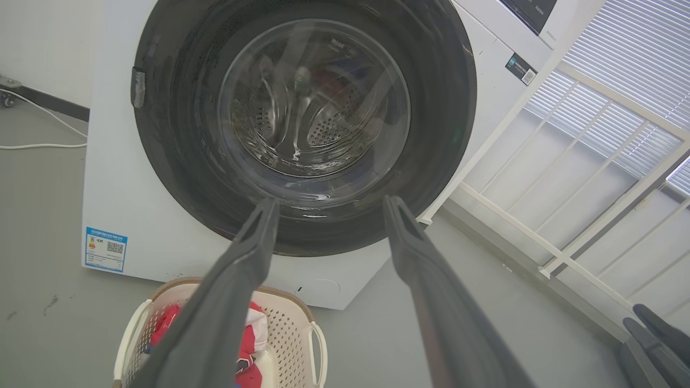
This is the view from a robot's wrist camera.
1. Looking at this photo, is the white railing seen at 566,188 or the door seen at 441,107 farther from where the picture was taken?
Looks like the white railing.
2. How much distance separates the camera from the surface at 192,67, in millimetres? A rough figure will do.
Its depth is about 343 mm.
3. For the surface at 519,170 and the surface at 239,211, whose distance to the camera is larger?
The surface at 519,170, by depth.
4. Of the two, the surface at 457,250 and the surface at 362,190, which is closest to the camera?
Looks like the surface at 362,190.
